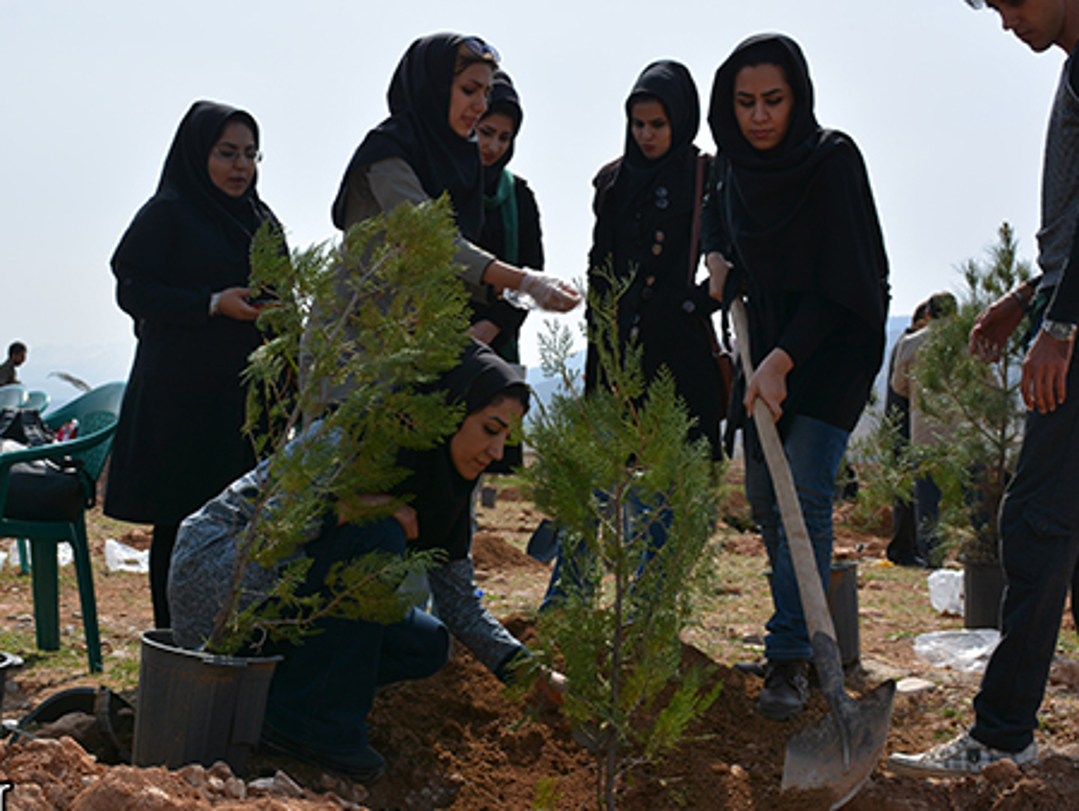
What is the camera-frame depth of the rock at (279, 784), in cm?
229.1
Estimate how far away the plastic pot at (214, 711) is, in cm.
233.0
